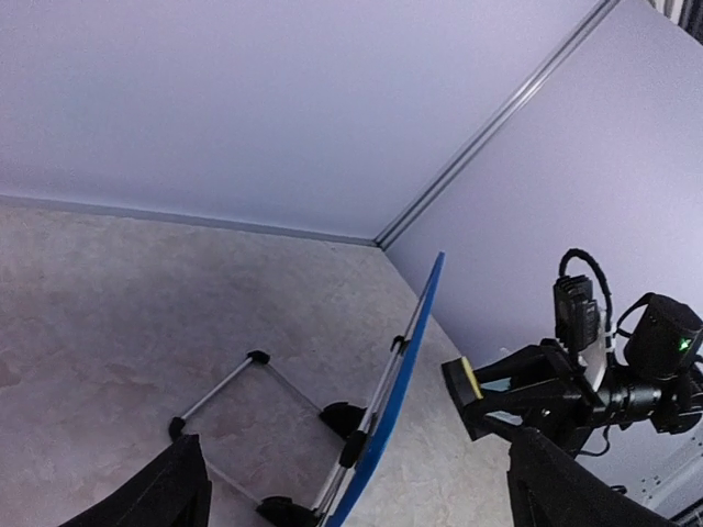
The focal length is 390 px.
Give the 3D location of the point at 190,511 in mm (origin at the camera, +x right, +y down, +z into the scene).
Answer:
(-42, 64, 80)

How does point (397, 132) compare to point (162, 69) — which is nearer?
point (162, 69)

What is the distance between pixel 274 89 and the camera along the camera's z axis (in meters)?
0.449

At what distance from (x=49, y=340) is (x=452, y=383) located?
1.064 ft

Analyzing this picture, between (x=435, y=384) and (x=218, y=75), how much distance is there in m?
0.561

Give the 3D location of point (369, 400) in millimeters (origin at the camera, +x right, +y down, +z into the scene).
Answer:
(22, 176, 483)

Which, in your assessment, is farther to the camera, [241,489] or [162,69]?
[162,69]

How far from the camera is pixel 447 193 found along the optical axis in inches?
35.62

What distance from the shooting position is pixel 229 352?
38.5cm

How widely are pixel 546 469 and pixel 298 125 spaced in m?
0.527

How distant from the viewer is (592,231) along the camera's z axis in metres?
0.703

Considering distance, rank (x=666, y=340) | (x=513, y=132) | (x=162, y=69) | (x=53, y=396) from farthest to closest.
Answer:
(x=513, y=132)
(x=162, y=69)
(x=666, y=340)
(x=53, y=396)

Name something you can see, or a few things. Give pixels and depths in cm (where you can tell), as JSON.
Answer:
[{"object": "wire stand", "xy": [218, 388]}, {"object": "blue strip", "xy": [409, 358]}, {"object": "sponge", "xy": [470, 379], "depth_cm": 27.1}]

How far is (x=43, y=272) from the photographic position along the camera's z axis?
0.279 metres

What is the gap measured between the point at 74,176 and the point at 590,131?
926mm

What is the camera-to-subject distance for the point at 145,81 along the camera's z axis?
335 millimetres

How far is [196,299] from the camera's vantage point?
0.405 meters

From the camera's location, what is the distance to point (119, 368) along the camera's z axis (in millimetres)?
282
